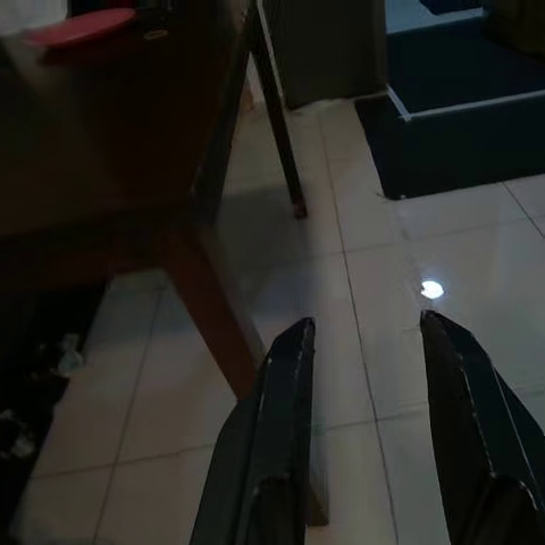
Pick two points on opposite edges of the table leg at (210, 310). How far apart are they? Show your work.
True size ≈ 5.3 cm
Opposite edges: (193, 319), (241, 296)
Apparent size = sqrt((241 - 193)^2 + (319 - 296)^2) = 53 px
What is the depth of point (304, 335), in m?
0.099
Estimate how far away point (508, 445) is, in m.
0.069
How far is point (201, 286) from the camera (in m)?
0.431
